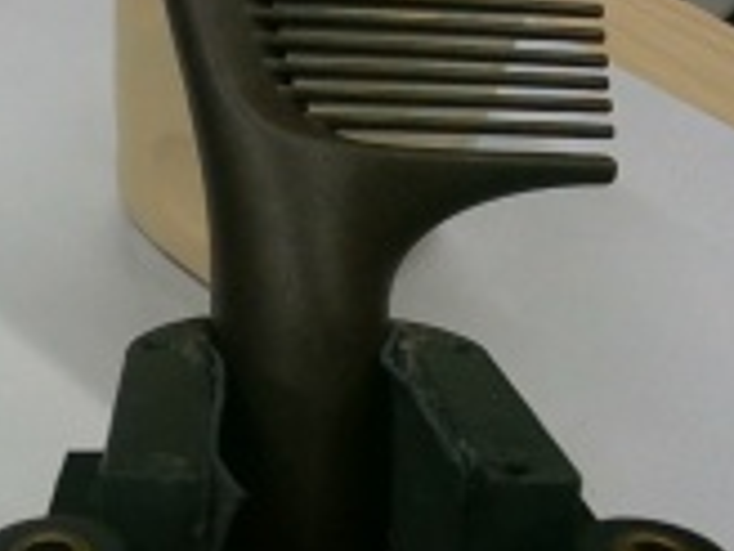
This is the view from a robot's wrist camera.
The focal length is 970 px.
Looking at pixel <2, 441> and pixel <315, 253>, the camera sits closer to pixel <315, 253>.
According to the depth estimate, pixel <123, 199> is 27.5 cm from the camera.
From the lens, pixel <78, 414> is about 24.5 cm away.
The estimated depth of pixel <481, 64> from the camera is 9.0 cm.
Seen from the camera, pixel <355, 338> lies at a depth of 8.3 cm.
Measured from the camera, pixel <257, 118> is 8.3 cm away.
